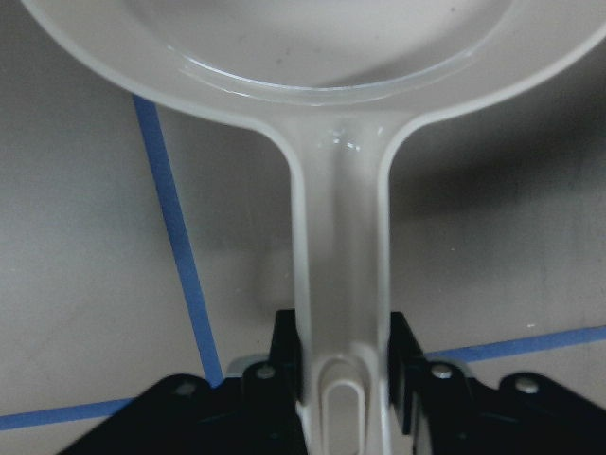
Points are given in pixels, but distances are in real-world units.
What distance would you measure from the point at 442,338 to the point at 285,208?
115mm

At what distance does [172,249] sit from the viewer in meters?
0.232

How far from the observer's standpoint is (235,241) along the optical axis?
23.1 cm

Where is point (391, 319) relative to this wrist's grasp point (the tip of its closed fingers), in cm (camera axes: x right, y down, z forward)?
(1.5, -0.8, -1.3)

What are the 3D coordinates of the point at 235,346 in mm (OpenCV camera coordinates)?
(-42, 67, 247)

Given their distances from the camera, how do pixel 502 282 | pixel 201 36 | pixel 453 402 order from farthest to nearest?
pixel 502 282 → pixel 201 36 → pixel 453 402

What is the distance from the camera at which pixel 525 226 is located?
0.760 feet

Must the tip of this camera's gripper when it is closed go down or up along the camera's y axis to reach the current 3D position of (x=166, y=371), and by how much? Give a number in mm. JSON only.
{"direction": "down", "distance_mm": 43}

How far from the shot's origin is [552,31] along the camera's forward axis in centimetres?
16.0

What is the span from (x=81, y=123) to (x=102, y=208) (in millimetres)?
42

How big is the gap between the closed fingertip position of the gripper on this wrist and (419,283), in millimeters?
93

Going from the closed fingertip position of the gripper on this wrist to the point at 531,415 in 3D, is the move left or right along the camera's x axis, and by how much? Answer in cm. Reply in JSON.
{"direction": "right", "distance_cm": 3.7}

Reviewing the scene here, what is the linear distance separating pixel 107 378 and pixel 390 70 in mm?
223

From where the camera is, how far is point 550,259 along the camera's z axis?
0.237m

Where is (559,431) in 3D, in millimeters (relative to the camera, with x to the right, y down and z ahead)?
(51, 42, 91)

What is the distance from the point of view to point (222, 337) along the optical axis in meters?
0.246

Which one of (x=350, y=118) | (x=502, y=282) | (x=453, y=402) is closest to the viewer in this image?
(x=453, y=402)

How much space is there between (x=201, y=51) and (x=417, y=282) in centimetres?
15.6

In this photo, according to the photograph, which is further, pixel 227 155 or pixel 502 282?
pixel 502 282

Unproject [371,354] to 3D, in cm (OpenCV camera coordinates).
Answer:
(2.1, 4.4, 15.2)

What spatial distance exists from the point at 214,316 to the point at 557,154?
7.76 inches

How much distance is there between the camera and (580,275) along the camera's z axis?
23.9 centimetres

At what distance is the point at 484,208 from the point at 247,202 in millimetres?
122

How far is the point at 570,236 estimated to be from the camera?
0.234 meters

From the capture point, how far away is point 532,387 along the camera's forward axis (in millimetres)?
102

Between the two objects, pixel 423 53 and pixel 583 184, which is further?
pixel 583 184

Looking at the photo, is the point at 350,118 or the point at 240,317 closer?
the point at 350,118
